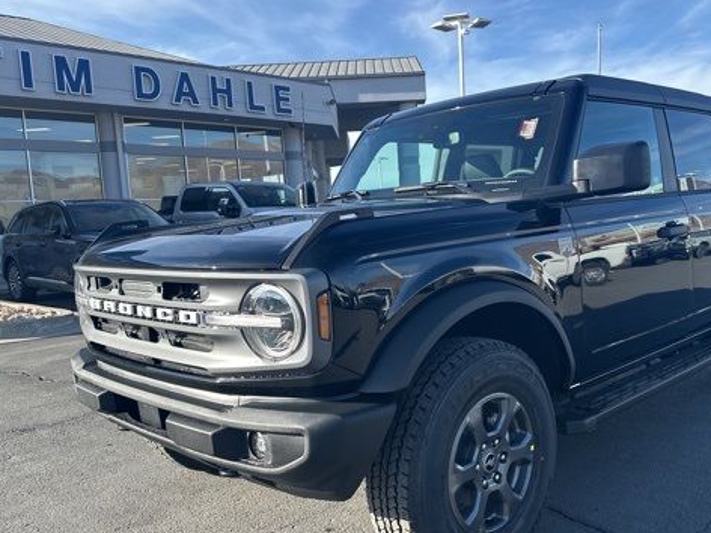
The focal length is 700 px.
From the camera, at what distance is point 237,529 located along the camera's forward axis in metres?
3.25

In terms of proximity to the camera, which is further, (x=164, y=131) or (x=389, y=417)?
(x=164, y=131)

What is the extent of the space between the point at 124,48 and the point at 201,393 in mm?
22797

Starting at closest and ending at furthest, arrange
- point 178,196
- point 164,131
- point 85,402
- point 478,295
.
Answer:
point 478,295, point 85,402, point 178,196, point 164,131

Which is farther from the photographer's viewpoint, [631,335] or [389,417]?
[631,335]

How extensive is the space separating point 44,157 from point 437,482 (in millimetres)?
17633

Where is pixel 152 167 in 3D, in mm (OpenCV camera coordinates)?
(-5577, -2716, 19884)

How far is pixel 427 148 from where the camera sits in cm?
391

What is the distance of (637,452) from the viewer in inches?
153

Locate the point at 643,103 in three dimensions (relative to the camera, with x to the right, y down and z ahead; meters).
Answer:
(1.68, -0.95, 3.99)

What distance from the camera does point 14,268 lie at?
40.0 ft

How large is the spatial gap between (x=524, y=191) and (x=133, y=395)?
6.32 ft

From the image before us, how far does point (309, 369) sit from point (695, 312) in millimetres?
2896

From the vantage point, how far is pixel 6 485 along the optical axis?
398cm

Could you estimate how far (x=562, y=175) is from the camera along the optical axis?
3287 mm

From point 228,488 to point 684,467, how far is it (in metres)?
2.46

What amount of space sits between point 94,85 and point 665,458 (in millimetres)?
16385

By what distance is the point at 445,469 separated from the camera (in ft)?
8.20

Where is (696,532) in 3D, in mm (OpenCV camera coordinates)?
(1500, 1169, 2931)

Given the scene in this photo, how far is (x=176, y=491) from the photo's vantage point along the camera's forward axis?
3717 millimetres

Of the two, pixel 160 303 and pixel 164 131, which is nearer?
pixel 160 303

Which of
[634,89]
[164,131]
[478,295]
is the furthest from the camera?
[164,131]

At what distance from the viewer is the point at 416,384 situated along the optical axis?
2.55 meters
